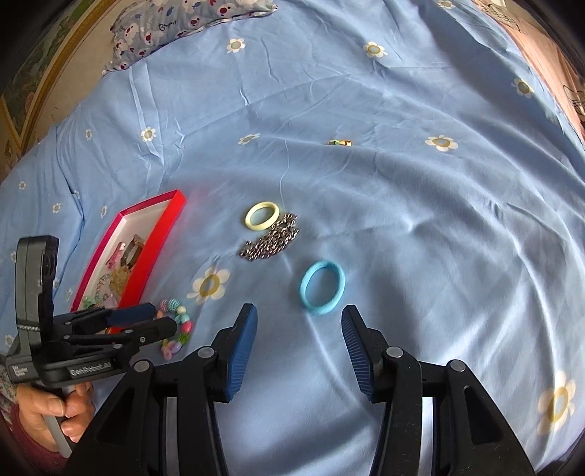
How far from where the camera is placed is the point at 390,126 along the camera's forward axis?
28.2 cm

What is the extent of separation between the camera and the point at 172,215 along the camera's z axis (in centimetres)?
31.5

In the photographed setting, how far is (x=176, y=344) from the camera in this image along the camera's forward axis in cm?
16.7

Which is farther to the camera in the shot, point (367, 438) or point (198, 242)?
point (198, 242)

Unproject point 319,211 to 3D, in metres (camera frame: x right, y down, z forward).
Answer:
(0.022, -0.039, 0.215)

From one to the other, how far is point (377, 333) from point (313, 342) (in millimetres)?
61

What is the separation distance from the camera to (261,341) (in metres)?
0.151

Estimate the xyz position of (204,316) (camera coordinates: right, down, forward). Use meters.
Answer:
(-0.084, 0.059, 0.187)

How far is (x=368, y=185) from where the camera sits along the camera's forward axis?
0.208 metres

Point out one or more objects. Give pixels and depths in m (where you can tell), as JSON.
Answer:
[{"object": "patterned pillow", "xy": [182, 22]}, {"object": "chain", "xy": [270, 243]}, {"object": "blue flowered bedsheet", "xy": [402, 109], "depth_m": 0.300}, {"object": "blue ring", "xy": [322, 287]}]

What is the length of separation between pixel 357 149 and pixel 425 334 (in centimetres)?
20.8

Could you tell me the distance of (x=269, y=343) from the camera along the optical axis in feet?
0.485

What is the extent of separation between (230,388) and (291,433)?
73 millimetres

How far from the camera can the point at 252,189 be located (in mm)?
275

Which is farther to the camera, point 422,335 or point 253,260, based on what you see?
point 253,260

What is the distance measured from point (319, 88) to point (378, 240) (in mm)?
369

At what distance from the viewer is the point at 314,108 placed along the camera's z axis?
0.363m

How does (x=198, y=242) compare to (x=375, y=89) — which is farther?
(x=375, y=89)
